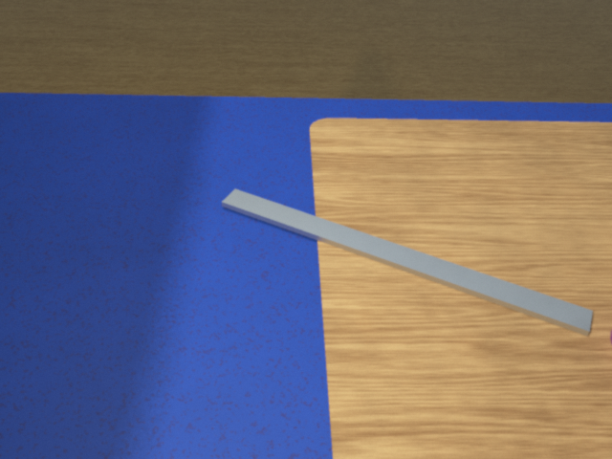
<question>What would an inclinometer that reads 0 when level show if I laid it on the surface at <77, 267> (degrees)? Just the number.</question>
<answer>0</answer>
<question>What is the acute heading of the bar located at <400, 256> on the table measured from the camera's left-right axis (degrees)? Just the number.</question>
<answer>27</answer>
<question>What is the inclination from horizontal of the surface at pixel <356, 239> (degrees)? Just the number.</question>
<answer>0</answer>
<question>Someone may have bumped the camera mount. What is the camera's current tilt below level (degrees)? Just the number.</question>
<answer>40</answer>
